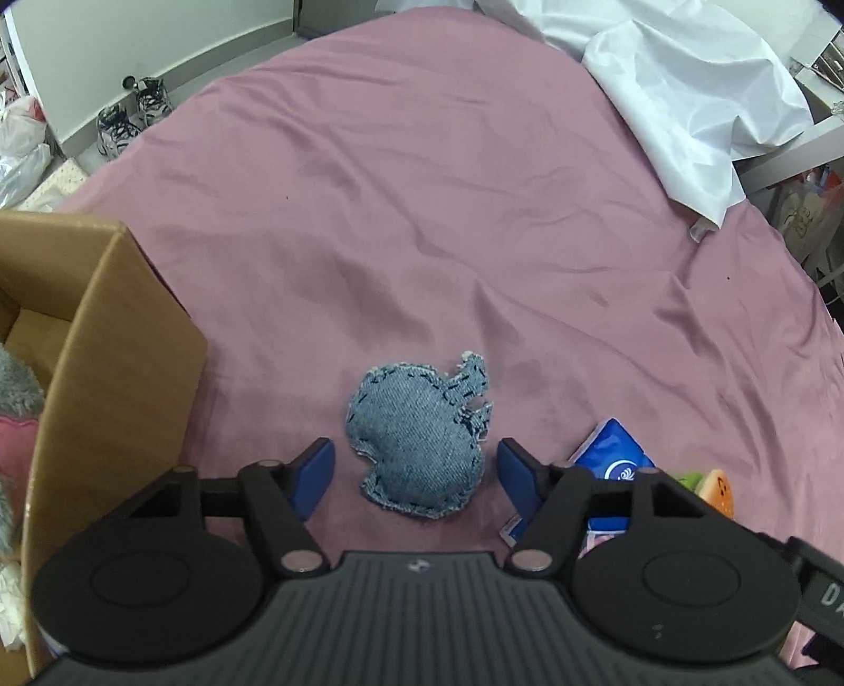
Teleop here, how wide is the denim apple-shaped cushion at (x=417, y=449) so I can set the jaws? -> roughly 5.6 centimeters
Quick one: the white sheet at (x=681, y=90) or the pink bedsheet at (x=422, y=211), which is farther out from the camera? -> the white sheet
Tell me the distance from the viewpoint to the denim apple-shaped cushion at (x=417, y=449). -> roughly 14.6 centimeters
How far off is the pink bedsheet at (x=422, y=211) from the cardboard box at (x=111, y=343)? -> roughly 16.8 centimeters
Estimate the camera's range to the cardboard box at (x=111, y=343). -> roughly 8.4 centimeters
